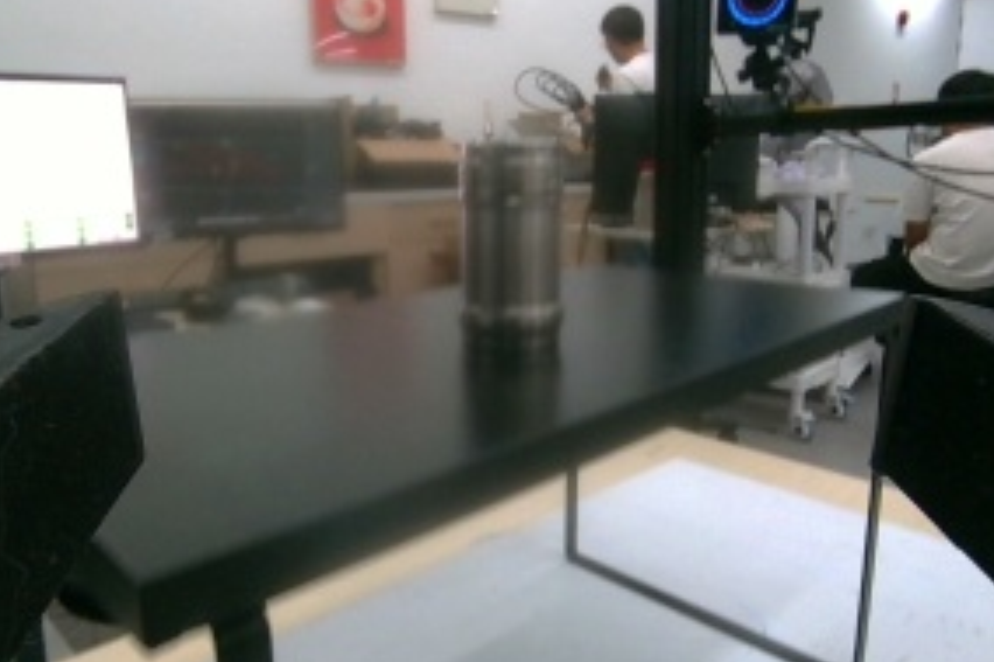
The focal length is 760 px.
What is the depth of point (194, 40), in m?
2.960
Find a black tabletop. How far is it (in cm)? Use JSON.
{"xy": [386, 415], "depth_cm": 22.5}
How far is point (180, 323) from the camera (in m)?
1.531
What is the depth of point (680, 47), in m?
1.447
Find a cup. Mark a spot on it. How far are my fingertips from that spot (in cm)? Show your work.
Where the fingertips would meet: at (496, 305), depth ≈ 11.2 cm
Cup: at (509, 239), depth ≈ 28.4 cm
Ahead = object depth − fingertip depth = 28.4 − 11.2 = 17.2 cm
Right of the fingertips ≈ 2.0 cm
Down from the fingertips ≈ -2.1 cm
Distance = √(ahead² + right² + down²) = √(17.2² + 2.0² + (-2.1)²) = 17.4 cm
